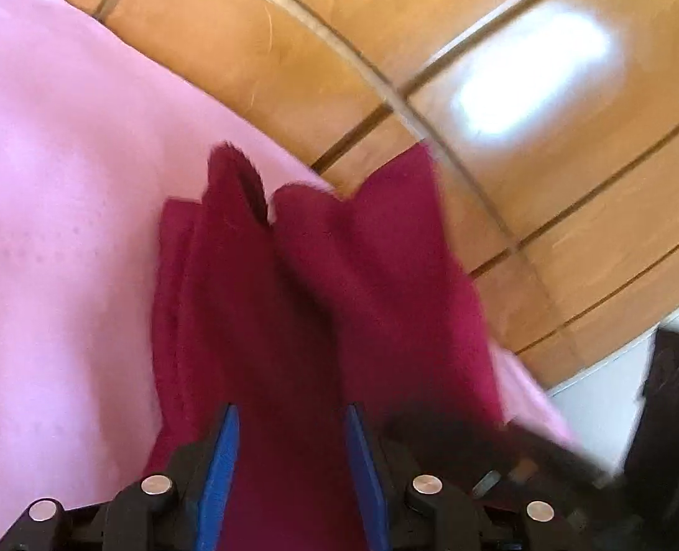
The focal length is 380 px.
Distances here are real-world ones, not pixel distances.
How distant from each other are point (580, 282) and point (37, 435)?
99.1 cm

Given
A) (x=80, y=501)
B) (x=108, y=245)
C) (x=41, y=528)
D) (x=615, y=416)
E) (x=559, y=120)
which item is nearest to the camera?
(x=41, y=528)

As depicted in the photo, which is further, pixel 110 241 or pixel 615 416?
pixel 615 416

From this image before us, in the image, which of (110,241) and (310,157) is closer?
(110,241)

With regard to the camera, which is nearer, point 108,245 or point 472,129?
point 108,245

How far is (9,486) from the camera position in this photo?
0.204ft

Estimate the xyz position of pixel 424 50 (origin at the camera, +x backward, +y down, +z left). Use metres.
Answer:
(-0.446, -0.306, -0.122)

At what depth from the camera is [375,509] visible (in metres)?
0.073

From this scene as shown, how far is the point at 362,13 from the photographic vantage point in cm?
40.5

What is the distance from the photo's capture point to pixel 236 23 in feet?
1.272

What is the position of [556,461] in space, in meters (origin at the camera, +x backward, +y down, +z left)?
(-0.118, 0.067, -0.087)

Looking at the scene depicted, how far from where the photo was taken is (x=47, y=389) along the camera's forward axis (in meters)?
0.089

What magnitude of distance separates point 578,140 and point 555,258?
0.278m

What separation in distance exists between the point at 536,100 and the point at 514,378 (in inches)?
20.40

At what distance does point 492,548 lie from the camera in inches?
2.40

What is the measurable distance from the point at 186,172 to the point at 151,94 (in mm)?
101

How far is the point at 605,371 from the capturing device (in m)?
1.047

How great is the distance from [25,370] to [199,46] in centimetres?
45.1

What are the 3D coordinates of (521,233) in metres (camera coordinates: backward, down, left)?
(-0.685, -0.089, -0.355)

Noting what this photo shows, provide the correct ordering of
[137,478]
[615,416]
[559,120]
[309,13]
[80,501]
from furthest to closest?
[615,416], [559,120], [309,13], [137,478], [80,501]

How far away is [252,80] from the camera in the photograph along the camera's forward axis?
44.4cm

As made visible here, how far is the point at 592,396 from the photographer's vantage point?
106.1 cm

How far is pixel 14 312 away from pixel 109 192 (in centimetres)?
8.6
